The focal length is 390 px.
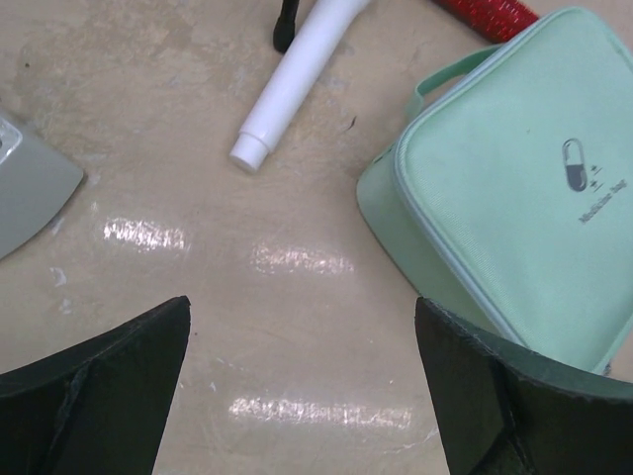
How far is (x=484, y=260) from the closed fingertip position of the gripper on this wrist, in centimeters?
16.2

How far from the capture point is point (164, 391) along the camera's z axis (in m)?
0.122

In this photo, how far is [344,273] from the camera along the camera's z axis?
32.9 cm

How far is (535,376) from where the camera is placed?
0.074m

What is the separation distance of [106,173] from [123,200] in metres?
0.024

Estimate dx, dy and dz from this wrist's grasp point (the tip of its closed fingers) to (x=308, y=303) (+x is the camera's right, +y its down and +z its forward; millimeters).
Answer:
(-4, 27, 169)

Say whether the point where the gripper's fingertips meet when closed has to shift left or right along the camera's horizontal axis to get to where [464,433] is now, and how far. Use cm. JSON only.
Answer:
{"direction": "right", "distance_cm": 4.5}

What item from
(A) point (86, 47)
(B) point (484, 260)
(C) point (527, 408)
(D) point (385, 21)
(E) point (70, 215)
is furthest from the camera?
(D) point (385, 21)

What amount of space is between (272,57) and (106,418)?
1.065 feet

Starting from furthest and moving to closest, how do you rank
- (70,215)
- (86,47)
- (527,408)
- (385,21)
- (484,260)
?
(385,21) → (86,47) → (70,215) → (484,260) → (527,408)

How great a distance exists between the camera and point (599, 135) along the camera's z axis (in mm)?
297

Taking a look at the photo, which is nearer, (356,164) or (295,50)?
(295,50)

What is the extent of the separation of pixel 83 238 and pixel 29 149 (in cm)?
7.5

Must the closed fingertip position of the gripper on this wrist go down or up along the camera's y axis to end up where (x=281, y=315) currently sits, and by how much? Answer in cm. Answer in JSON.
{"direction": "down", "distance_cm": 3.6}

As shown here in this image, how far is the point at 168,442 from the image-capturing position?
0.907 ft

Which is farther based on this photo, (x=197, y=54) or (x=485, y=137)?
(x=197, y=54)

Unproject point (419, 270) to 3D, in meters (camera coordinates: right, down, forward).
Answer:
(0.077, 0.024, 0.307)

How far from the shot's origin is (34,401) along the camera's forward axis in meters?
0.066

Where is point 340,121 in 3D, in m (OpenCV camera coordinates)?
(0.016, -0.108, 0.349)

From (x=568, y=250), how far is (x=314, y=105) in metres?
0.236

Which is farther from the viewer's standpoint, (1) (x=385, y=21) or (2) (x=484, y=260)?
(1) (x=385, y=21)

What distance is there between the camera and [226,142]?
0.320 metres

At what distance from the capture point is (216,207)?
310 mm

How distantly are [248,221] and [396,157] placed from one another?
13.1 cm

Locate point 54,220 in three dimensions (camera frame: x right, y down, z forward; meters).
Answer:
(-0.197, -0.015, 0.280)

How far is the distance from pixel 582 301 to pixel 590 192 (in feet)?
0.271

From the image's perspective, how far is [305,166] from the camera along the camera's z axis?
334 mm
